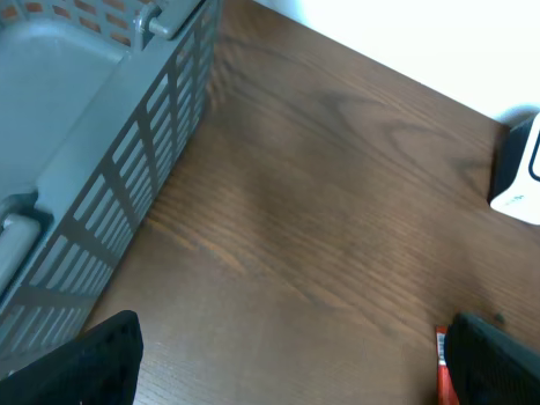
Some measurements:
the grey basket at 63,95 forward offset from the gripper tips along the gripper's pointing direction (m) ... 0.353
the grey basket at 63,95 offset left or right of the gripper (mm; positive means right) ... -254
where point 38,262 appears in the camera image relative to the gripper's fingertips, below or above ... above
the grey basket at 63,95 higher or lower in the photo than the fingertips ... higher
